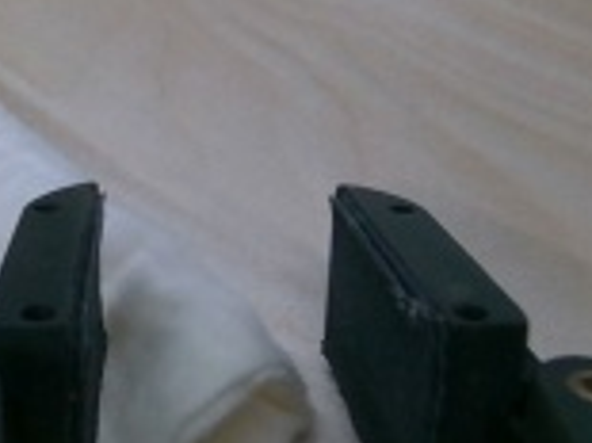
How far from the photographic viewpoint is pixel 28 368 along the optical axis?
6.6 centimetres

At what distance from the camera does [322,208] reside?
0.13 m

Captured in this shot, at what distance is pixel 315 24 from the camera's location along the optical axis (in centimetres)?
14.5

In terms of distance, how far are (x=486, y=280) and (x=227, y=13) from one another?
87 millimetres

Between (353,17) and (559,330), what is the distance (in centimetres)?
6.2

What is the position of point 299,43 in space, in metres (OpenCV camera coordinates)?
(0.000, -0.030, 0.144)

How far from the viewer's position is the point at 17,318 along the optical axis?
66 mm

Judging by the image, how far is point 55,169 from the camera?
4.77 inches

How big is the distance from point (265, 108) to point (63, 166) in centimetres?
3.4

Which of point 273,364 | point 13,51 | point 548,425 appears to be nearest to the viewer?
point 548,425

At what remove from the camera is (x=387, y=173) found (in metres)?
0.13

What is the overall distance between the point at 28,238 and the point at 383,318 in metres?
0.04

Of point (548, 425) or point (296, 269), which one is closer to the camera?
point (548, 425)

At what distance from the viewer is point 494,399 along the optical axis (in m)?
0.07

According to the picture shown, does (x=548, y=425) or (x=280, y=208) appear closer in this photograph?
(x=548, y=425)

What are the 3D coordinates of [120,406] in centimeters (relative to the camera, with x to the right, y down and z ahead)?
(-1.9, 2.0, 8.8)

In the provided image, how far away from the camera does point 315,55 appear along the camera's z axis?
0.14 meters

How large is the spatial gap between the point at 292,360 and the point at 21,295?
0.140ft

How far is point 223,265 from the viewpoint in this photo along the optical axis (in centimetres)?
12.4

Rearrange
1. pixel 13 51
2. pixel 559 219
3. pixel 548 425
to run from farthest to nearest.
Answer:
pixel 13 51, pixel 559 219, pixel 548 425

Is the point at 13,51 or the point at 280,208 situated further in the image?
the point at 13,51

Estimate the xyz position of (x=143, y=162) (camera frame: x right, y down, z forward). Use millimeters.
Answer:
(-25, -10, 135)
